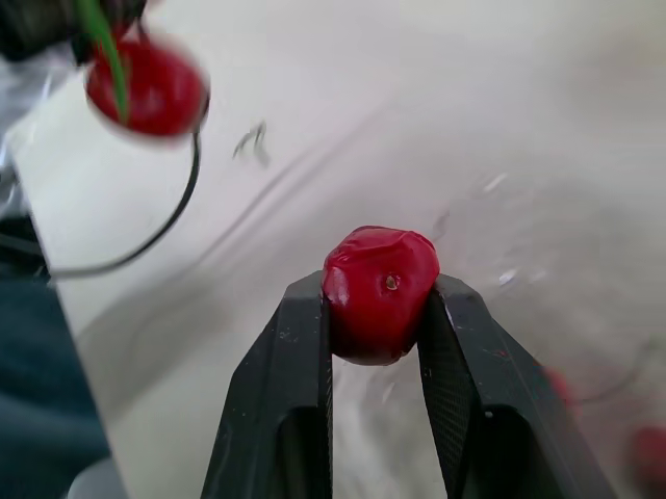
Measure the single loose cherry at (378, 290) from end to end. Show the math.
Physical size ≈ 2.8 cm
Endpoints: (368, 364), (387, 228)
Size in the image = √((387 − 368)² + (364 − 228)²) = 137 px
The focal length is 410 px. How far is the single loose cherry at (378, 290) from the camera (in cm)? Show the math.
Depth = focal length × physical size ÷ size in the image = 410 × 2.8 ÷ 137 = 8.4 cm
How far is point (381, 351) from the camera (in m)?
0.079
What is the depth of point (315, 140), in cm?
32.3
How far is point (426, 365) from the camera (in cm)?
8.1
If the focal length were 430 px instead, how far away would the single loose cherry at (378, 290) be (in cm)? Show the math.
Depth = focal length × physical size ÷ size in the image = 430 × 2.8 ÷ 137 = 8.8 cm
